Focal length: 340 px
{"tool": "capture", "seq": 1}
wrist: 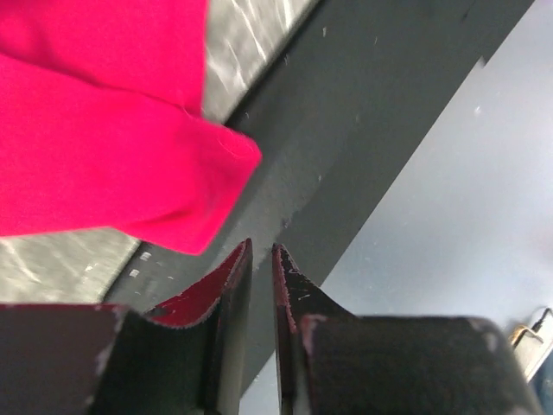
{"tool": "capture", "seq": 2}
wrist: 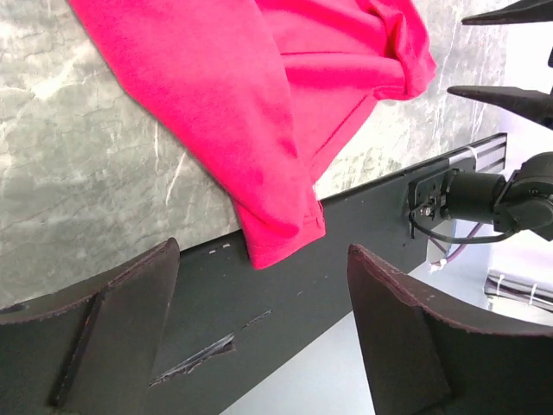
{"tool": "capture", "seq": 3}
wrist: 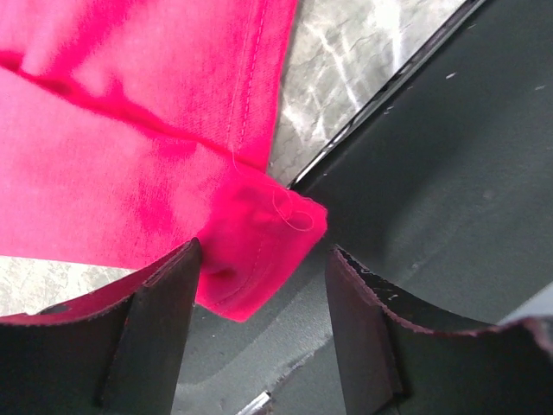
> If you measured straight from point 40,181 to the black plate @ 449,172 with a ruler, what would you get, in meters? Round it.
0.18 metres.
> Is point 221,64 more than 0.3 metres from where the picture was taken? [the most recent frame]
No.
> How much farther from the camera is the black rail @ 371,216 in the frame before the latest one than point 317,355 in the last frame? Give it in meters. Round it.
0.17 metres.
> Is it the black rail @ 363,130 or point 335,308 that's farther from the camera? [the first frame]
The black rail @ 363,130.
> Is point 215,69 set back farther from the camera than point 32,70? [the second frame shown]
Yes.
